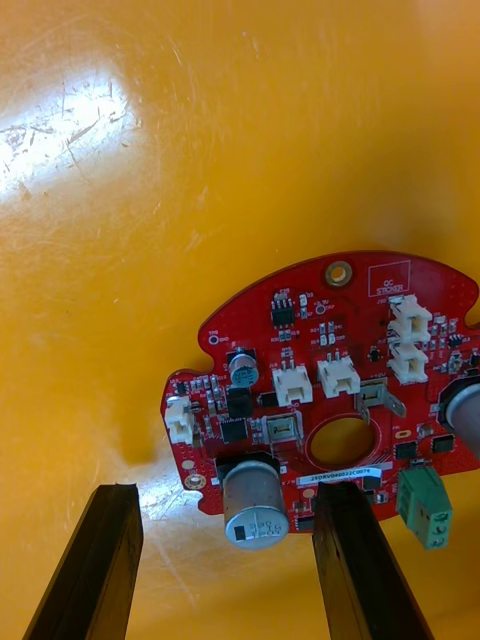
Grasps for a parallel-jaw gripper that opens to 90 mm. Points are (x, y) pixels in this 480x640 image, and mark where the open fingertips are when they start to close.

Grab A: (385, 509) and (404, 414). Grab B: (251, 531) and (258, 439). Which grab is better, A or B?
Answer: B

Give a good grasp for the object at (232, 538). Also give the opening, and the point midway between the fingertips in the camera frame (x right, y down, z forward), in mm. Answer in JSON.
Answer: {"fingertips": [[180, 500], [321, 476]], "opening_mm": 38, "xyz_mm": [6, 48, 104]}

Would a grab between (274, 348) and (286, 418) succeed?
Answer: Yes

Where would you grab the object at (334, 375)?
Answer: [[310, 325], [314, 423]]

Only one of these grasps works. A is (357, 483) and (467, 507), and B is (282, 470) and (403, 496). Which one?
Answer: A

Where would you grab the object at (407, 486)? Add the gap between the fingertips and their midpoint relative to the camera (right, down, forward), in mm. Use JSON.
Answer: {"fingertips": [[363, 495], [465, 494]], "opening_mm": 32, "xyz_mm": [53, 53, 112]}

